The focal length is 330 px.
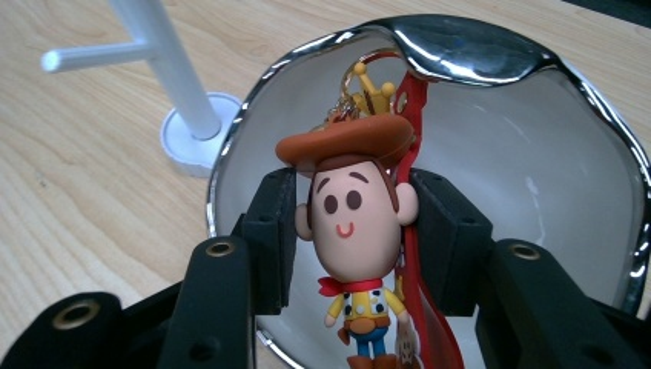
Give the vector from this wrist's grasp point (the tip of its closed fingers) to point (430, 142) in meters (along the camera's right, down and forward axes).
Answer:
(0.042, -0.027, 0.049)

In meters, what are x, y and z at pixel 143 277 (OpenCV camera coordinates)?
(-0.103, 0.053, 0.188)

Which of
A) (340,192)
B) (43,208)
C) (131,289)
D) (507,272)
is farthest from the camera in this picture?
(43,208)

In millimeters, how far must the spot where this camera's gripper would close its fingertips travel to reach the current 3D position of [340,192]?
27

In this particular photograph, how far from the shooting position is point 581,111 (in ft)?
0.33

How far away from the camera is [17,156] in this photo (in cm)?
23.2

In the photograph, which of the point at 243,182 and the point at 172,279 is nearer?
the point at 243,182

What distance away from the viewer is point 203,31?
28.0cm

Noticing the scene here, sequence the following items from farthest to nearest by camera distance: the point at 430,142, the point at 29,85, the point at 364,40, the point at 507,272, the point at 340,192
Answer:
the point at 29,85 > the point at 430,142 > the point at 364,40 > the point at 340,192 > the point at 507,272

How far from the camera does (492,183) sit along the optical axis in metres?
0.15

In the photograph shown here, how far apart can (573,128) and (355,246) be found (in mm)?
82

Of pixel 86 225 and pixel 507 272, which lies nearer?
pixel 507 272

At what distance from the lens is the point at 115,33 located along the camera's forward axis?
0.28 metres

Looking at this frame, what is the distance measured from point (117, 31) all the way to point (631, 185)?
0.35 meters

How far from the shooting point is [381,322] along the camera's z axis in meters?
0.08

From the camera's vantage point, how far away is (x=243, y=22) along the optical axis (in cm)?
28.3

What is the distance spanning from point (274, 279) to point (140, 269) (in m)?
0.15

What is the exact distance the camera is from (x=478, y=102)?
5.31 inches

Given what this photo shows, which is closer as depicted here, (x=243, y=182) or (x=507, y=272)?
(x=507, y=272)

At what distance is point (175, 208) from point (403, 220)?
163mm

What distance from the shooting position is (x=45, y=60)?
11.0cm

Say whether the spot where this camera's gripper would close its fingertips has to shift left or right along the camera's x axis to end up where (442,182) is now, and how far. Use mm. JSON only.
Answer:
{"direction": "right", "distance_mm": 23}

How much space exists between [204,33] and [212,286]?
276 mm

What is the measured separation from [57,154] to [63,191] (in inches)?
1.28

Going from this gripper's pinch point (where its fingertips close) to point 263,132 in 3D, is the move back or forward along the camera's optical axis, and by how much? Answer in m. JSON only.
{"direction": "forward", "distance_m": 0.019}

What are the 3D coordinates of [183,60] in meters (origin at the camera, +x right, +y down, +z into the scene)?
(-0.071, -0.062, 0.166)

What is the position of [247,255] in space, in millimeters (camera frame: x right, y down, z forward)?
(-16, 15, 68)
